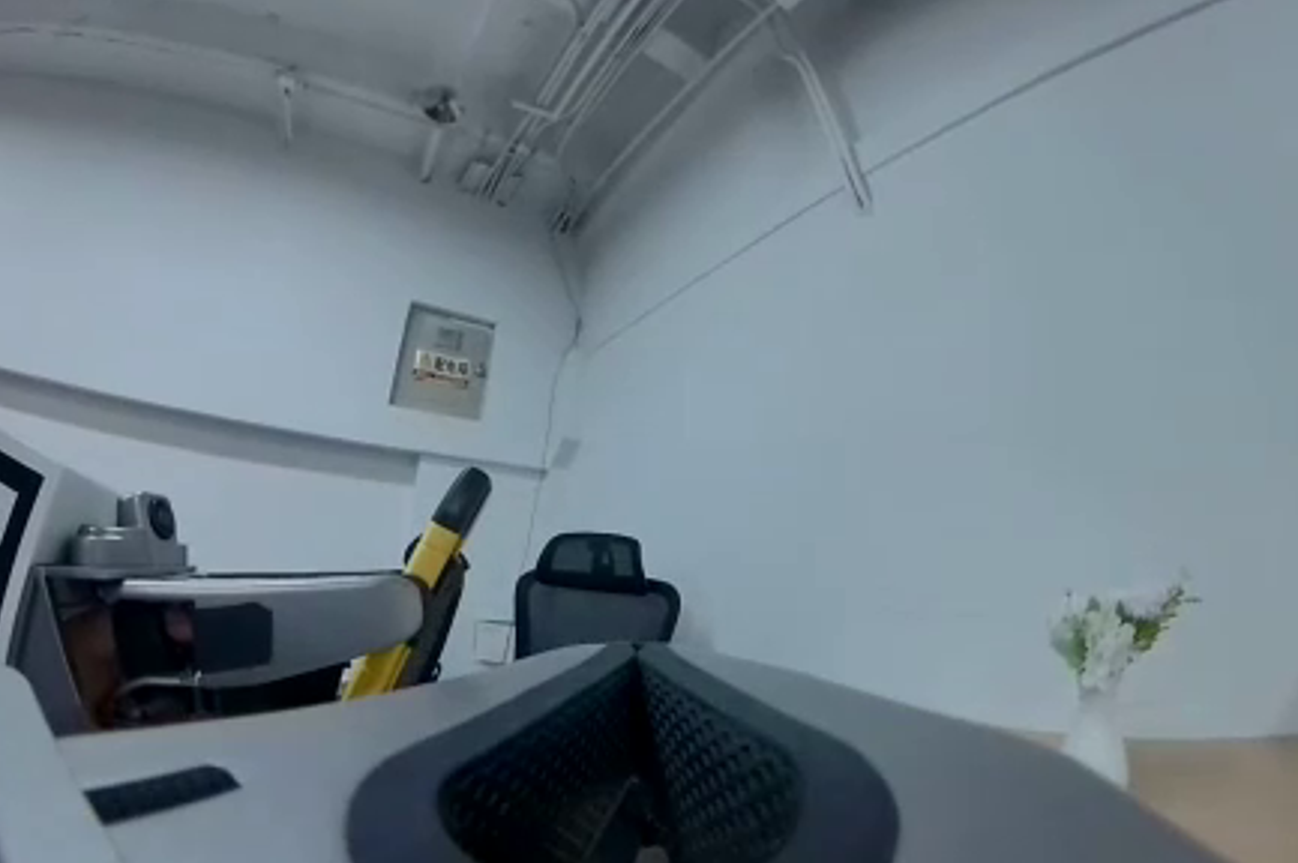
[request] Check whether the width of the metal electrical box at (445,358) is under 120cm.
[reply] Yep
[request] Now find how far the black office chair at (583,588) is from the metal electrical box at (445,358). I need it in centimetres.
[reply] 147.9
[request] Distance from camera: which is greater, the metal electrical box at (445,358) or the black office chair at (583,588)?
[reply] metal electrical box
